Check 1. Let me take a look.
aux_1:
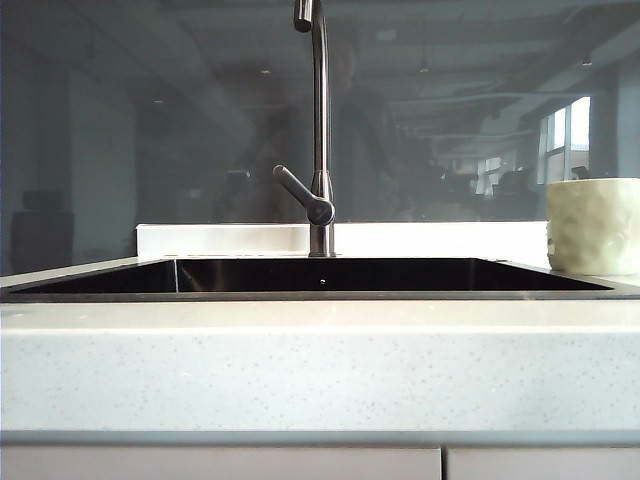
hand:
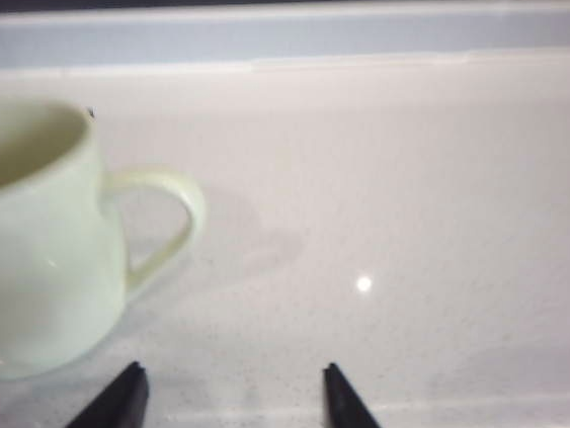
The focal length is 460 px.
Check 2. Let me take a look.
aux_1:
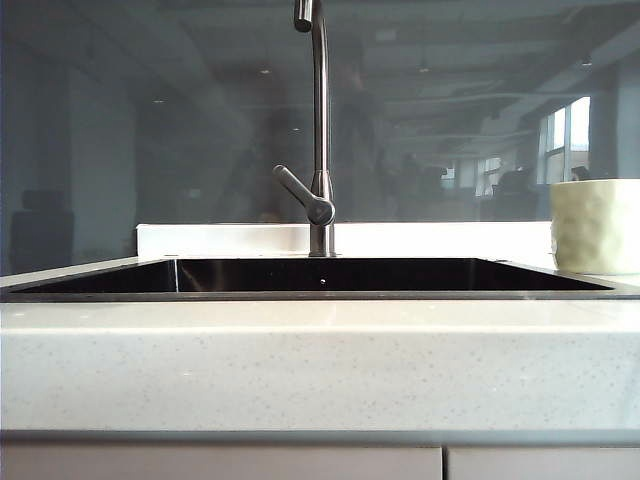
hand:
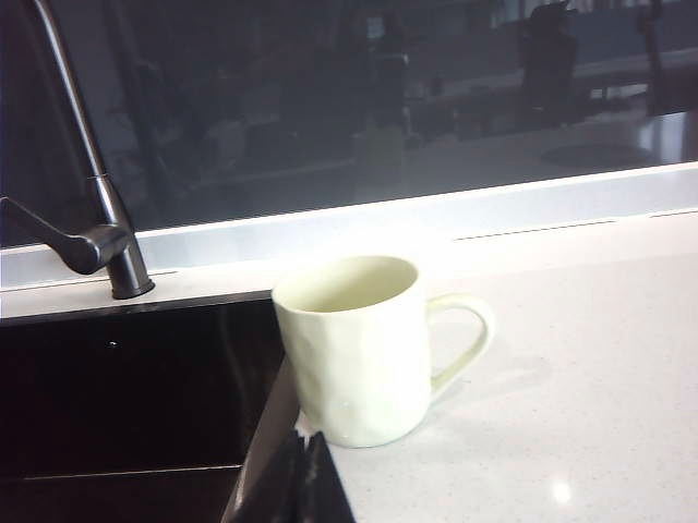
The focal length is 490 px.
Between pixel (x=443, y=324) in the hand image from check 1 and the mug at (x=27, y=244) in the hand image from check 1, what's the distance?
roughly 17.0 centimeters

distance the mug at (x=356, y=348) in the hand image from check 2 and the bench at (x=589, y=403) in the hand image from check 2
roughly 14.9 centimeters

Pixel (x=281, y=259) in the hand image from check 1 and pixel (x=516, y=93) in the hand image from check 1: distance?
roughly 30.1 centimeters

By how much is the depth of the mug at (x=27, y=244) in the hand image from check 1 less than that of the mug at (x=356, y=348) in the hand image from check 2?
11.0 centimeters

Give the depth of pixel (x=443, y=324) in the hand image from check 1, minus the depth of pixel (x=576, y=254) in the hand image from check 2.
-30.4 centimeters

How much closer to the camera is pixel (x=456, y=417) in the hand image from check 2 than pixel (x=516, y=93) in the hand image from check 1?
11.4 centimeters

